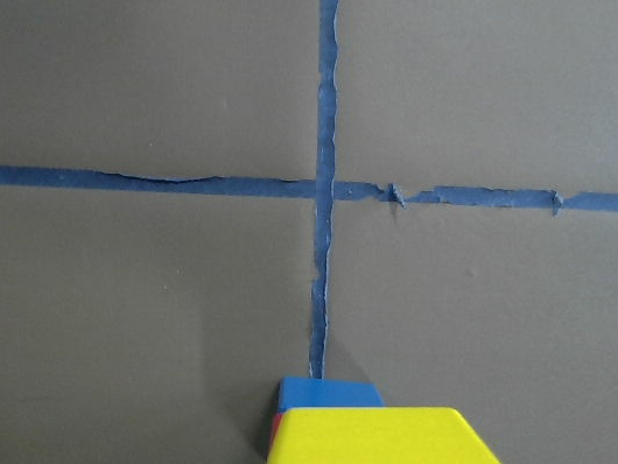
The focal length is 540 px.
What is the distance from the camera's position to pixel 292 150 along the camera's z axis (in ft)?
0.939

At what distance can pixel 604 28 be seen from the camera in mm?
289

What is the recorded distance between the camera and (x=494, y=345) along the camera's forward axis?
288 millimetres

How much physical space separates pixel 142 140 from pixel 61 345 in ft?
0.372

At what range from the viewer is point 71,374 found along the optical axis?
284 mm

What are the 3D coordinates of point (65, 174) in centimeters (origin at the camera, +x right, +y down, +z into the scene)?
(-12.5, -3.0, 28.5)

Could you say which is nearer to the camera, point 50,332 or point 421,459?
point 421,459

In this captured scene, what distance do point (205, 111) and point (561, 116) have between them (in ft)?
0.626

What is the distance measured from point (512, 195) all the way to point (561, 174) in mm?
30

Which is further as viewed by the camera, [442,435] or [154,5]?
[154,5]

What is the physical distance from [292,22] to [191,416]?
21.3cm

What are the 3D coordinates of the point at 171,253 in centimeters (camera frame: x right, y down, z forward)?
(-7.1, 1.1, 28.5)

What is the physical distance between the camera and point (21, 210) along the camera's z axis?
284 mm

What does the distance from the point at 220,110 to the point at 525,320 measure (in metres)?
0.197

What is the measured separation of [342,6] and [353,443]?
9.15 inches

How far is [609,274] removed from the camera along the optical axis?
0.289 metres

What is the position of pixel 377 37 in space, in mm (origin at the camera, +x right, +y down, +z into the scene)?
(36, -103, 287)

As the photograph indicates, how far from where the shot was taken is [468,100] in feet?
0.944

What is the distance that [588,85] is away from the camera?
289 millimetres

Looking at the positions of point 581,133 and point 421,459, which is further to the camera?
point 581,133

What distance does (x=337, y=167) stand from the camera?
287 mm
